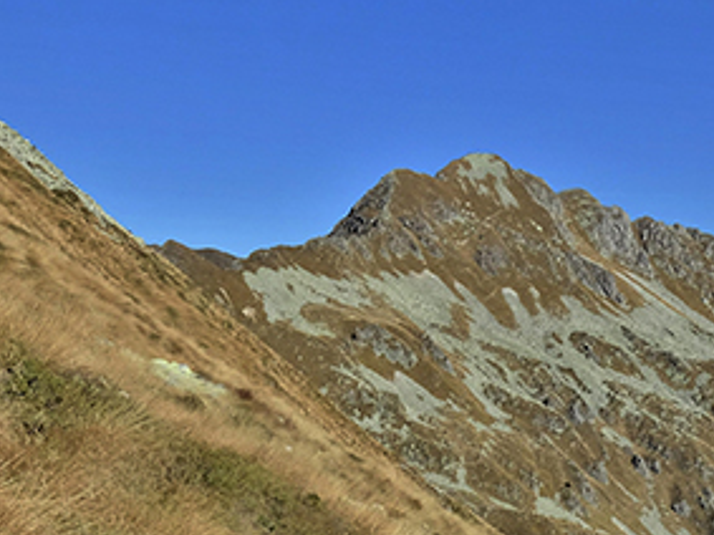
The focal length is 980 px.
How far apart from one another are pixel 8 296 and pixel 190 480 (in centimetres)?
896

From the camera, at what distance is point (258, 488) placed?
1400cm

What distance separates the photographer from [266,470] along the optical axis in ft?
48.7

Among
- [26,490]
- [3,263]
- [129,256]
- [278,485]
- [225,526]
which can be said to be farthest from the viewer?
[129,256]

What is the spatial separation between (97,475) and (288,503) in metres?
3.48

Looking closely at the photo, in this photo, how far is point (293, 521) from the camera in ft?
44.4

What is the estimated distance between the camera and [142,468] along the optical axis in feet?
40.8

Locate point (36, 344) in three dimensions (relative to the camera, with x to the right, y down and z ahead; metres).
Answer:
(-4.41, 1.10, 15.86)

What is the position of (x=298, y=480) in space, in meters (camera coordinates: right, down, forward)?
(-0.77, 3.24, 15.67)

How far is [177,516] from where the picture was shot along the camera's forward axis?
1093cm

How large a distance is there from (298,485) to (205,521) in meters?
4.06

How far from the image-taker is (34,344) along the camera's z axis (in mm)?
15787

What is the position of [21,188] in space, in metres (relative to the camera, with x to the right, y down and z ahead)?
(-11.65, -2.92, 39.98)

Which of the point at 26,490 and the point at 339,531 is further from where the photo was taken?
the point at 339,531

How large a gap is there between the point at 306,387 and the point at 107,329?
16076 millimetres

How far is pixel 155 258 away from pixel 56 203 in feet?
15.3

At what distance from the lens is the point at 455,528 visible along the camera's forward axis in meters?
21.3

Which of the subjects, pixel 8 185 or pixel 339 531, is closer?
pixel 339 531

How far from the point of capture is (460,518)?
79.5 ft

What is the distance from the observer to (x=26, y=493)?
954 cm

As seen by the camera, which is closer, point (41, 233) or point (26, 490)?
point (26, 490)

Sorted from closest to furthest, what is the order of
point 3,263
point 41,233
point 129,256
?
point 3,263 → point 41,233 → point 129,256

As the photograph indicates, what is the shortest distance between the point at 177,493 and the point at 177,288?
28.0 metres
